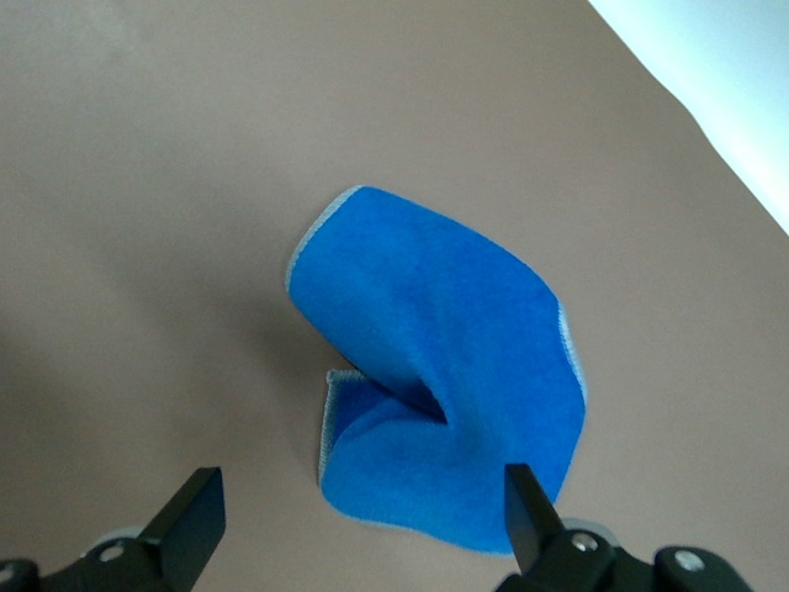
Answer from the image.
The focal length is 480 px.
Prompt: Set the gripper width for the blue cloth: how wide is it?
Response: From the image, the width of the blue cloth is estimated at 14 cm.

